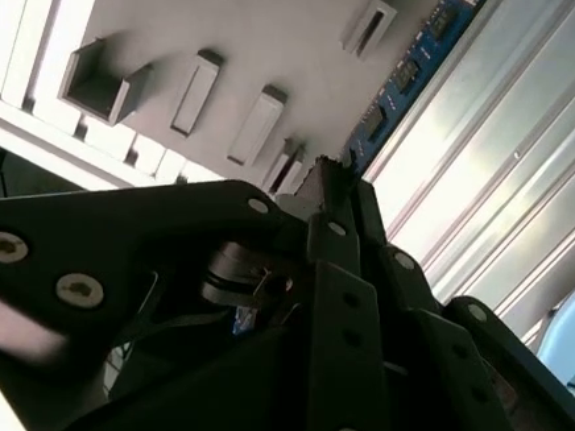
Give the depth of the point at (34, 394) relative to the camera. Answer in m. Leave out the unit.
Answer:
0.071
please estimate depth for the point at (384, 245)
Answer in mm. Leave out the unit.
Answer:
135
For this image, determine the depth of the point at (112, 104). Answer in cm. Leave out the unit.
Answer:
34.4
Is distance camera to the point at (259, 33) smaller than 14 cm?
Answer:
no
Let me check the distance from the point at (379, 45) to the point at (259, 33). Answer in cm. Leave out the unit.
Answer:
7.6
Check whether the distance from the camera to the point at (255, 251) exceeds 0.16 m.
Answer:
no
